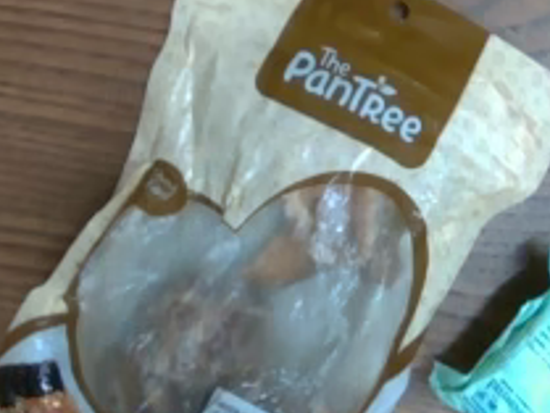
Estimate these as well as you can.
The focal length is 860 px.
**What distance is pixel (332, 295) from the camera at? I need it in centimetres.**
31.3 cm.

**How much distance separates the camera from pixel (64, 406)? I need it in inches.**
12.3 in.

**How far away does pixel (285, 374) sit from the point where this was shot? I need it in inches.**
12.3 in.

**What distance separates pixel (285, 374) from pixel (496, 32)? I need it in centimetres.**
15.5 cm.

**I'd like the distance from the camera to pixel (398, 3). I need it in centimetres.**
32.0 cm.

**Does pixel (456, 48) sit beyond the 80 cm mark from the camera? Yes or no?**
No.

